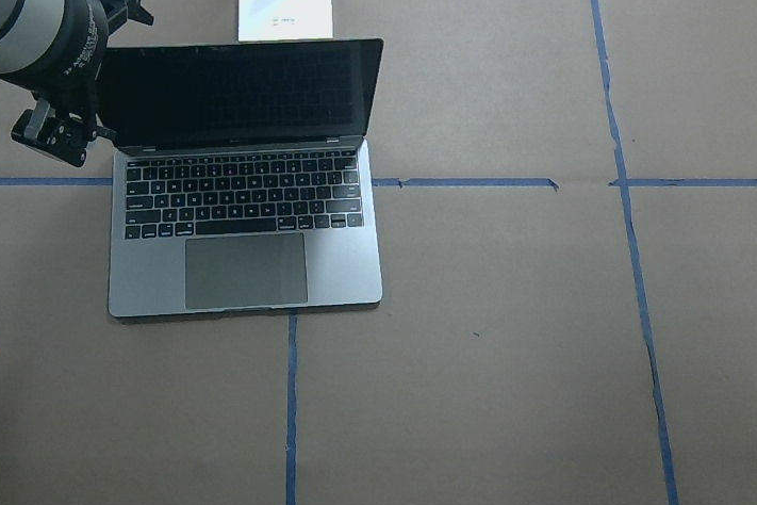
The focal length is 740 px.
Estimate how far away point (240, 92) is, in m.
0.93
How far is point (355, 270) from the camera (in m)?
0.85
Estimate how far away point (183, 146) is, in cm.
90.0
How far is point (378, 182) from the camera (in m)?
0.90
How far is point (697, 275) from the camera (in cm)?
86.0
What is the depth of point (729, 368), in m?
0.82
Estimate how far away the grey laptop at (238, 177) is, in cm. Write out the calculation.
Real size ≈ 30.3 cm
Opposite edges: (110, 181), (365, 173)
Apparent size = √((365 - 110)² + (181 - 173)²) = 255 px
Depth = focal length × real size / apparent size = 740 × 30.3 / 255 = 87.9 cm
